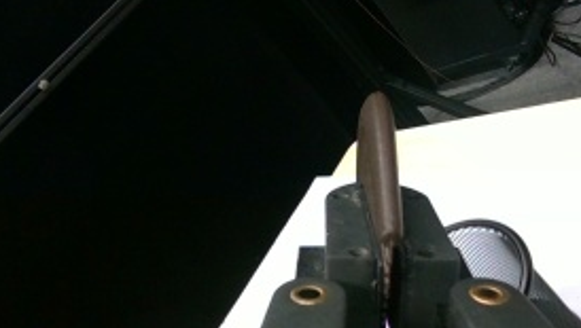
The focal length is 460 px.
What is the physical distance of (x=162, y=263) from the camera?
4.250ft

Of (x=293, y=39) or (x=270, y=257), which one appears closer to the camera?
(x=270, y=257)

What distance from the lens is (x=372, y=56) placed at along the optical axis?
1.577 metres

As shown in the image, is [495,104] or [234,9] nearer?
[234,9]

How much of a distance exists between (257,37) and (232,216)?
0.575m

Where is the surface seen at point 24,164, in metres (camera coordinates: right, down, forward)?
(-0.608, 0.002, 1.120)

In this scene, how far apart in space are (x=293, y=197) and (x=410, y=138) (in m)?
0.975

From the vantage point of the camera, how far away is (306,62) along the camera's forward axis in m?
1.605

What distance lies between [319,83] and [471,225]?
1.405 metres

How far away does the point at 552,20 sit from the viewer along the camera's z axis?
5.389ft

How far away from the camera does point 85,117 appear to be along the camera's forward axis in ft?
3.929

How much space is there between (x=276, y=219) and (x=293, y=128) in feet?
1.026

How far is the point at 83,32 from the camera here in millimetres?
1183

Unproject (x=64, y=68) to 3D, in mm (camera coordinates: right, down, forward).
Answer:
(-524, -221, 1146)

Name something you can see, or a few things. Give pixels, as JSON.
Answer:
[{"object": "comb", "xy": [378, 166]}]

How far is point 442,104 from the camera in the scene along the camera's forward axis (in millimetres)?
1574

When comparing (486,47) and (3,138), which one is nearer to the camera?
(3,138)

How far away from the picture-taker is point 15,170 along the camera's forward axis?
1112 millimetres
